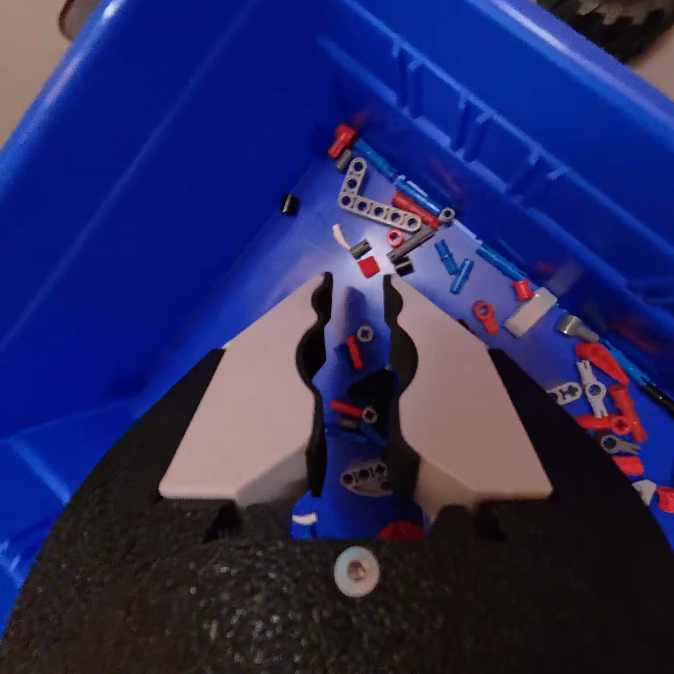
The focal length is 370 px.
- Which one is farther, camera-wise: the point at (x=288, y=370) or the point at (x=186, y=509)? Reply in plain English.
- Of the point at (x=288, y=370) and the point at (x=186, y=509), the one farther from the camera is the point at (x=288, y=370).
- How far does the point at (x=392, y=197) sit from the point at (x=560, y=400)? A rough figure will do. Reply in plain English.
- Going straight from the point at (x=560, y=400) to the point at (x=392, y=197) covers 12 cm.
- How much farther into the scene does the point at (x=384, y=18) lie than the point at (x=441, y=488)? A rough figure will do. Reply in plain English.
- Seen from the camera, the point at (x=384, y=18) lies further off than the point at (x=441, y=488) by about 2 cm.
